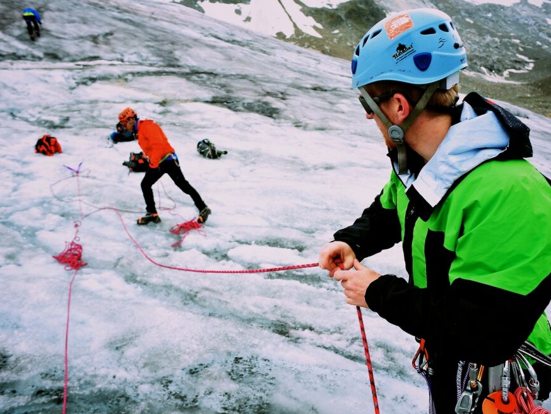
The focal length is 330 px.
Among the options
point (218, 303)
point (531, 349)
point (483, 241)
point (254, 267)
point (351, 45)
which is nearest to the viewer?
point (483, 241)

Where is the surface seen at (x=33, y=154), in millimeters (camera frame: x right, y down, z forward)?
(-4415, -956, 5982)

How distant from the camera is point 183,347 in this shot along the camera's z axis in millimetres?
2580

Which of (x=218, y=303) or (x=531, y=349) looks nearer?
(x=531, y=349)

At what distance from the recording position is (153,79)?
32.8 feet

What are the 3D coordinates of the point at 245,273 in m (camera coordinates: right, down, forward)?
(-0.31, 0.70, 3.43)

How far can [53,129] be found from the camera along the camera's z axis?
7106mm

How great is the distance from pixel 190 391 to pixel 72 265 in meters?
2.08

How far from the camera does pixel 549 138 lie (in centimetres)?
952

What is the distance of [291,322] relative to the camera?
2.88m

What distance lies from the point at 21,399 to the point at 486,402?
2.71 m

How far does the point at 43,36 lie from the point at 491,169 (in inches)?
535

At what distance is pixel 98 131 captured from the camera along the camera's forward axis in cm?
729

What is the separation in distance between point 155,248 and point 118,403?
77.3 inches

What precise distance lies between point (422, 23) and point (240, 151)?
560 cm

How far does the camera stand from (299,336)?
2728 mm

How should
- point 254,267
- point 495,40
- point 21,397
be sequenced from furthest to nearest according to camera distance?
point 495,40 > point 254,267 > point 21,397

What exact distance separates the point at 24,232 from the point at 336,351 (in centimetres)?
390

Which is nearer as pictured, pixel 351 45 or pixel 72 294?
pixel 72 294

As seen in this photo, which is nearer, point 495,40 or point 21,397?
point 21,397

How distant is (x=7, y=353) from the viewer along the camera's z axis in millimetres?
2477

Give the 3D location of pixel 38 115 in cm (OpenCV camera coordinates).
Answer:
(-546, -211, 754)

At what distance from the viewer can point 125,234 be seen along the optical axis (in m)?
4.14
